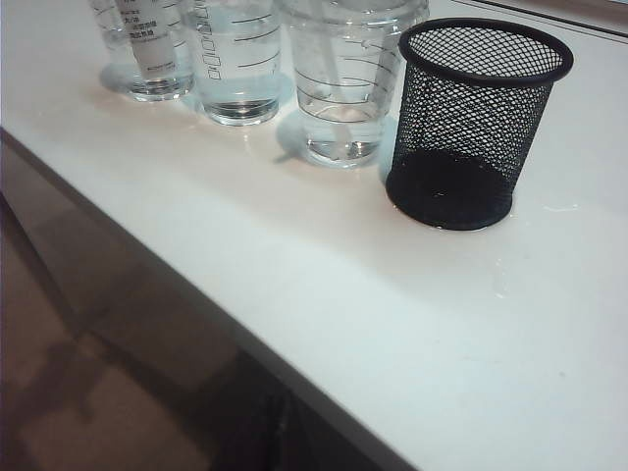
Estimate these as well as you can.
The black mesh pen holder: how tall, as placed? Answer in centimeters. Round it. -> 10cm
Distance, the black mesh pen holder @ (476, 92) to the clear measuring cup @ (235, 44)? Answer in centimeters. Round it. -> 18cm
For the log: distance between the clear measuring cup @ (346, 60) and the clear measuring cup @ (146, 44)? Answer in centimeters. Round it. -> 19cm
